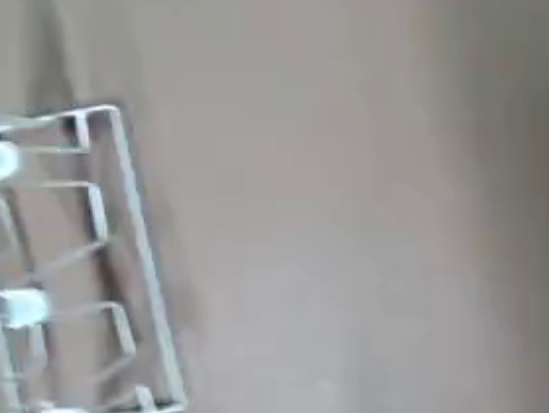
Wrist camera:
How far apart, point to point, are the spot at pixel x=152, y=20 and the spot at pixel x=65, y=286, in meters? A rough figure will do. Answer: ~0.20 meters
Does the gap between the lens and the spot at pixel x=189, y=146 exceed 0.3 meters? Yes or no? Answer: Yes
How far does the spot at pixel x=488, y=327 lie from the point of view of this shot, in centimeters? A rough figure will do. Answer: ~53 centimeters
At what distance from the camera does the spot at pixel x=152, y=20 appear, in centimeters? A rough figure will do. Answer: ~57 centimeters
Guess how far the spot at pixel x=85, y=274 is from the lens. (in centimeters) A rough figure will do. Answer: ~58 centimeters
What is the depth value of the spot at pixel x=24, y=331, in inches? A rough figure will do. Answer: ~23 inches
